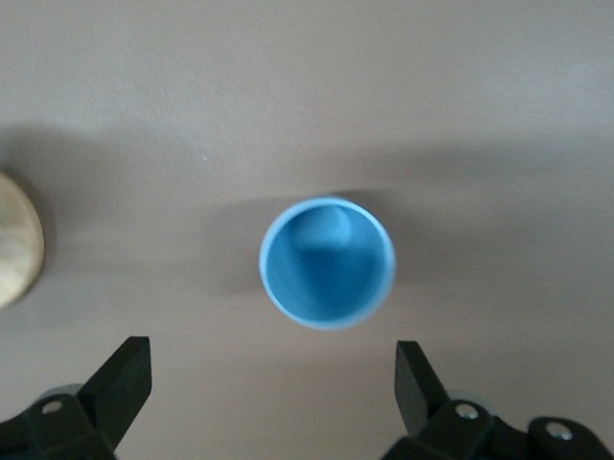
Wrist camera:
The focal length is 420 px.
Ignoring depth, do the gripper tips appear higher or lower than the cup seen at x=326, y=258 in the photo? In the photo, the gripper tips appear lower than the cup seen at x=326, y=258.
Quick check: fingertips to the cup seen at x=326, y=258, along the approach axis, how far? It's 7.3 inches.
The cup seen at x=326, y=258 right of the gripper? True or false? True.
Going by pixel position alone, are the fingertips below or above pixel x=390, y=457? The fingertips appear above pixel x=390, y=457 in the photo.
